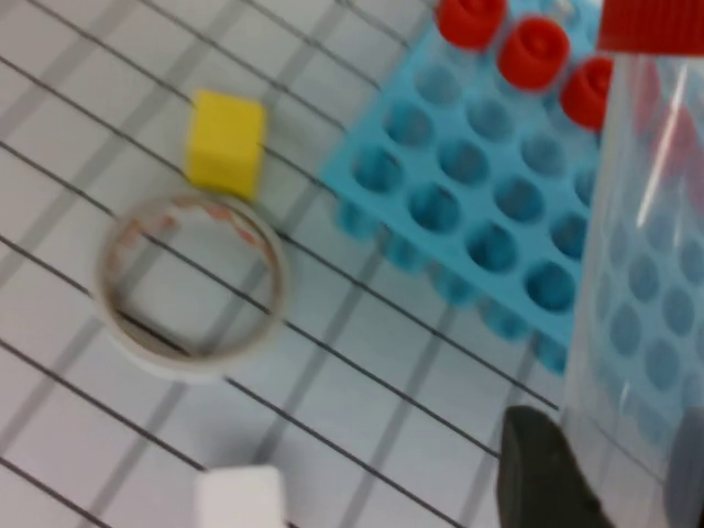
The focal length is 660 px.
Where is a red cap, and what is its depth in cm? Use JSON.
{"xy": [534, 54], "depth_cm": 38.4}
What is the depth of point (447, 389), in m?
0.351
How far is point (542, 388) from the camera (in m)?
0.362
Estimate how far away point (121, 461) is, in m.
0.306
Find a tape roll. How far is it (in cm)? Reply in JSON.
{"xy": [155, 217], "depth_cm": 35.3}
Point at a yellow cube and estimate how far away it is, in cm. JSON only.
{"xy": [228, 125], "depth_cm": 35.1}
